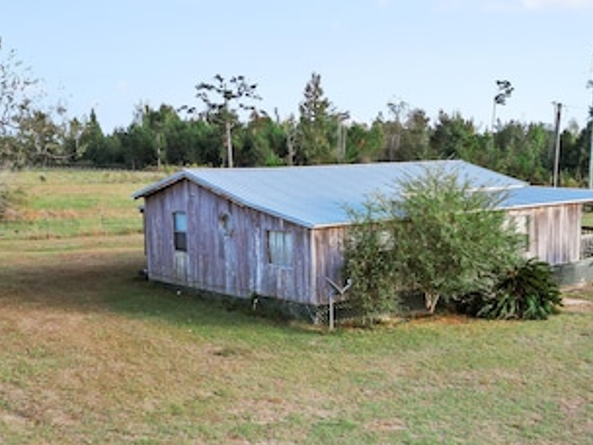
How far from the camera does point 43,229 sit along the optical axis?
34.0 m

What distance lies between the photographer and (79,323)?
15747 mm

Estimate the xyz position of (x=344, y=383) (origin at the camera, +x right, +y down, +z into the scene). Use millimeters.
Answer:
(677, 2283, 11327)

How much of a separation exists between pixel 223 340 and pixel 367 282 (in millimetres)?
2928

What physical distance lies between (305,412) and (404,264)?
19.4 feet

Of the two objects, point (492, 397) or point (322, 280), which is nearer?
point (492, 397)

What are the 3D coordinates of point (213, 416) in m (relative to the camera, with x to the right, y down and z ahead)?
(-1.01, 2.37, 9.87)

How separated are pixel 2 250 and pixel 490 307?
18192 mm

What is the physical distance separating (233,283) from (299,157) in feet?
160

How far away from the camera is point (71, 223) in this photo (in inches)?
1396

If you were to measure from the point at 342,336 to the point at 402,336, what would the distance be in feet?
3.60

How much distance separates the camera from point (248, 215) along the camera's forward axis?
16915 millimetres

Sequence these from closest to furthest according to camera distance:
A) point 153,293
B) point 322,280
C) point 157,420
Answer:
1. point 157,420
2. point 322,280
3. point 153,293

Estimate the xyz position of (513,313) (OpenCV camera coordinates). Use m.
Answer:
(4.41, 1.83, 16.01)

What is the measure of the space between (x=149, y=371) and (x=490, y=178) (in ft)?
41.6

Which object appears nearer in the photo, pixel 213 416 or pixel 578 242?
pixel 213 416

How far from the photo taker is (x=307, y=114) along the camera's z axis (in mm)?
65605

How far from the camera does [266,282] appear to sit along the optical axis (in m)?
16.6

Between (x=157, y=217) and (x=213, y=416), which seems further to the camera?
(x=157, y=217)

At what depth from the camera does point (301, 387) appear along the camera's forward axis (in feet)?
36.6

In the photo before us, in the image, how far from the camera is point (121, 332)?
585 inches

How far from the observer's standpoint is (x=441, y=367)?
12.1m

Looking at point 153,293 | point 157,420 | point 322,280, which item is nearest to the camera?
point 157,420
